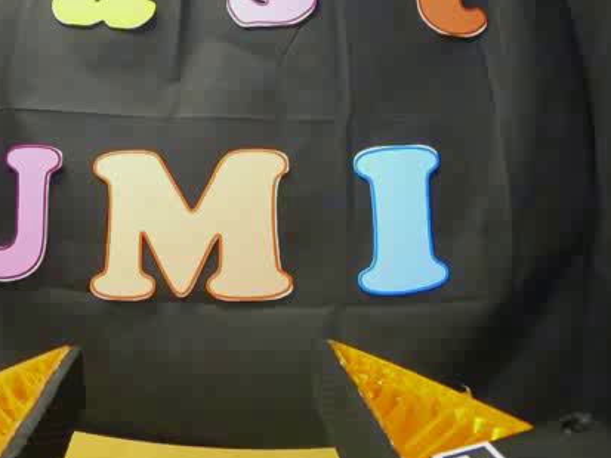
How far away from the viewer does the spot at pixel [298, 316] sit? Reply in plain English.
The spot at pixel [298, 316] lies at roughly 81.3 cm from the camera.

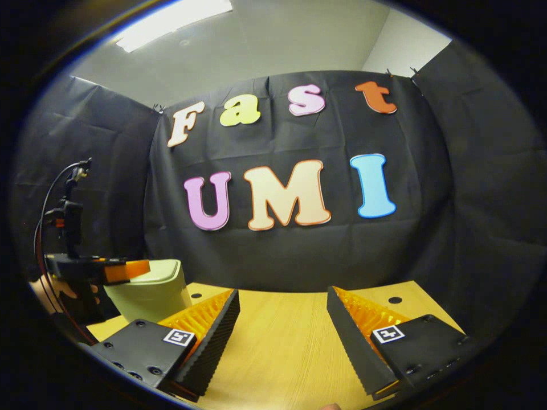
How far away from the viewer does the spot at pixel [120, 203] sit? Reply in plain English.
The spot at pixel [120, 203] lies at roughly 77.4 cm from the camera.

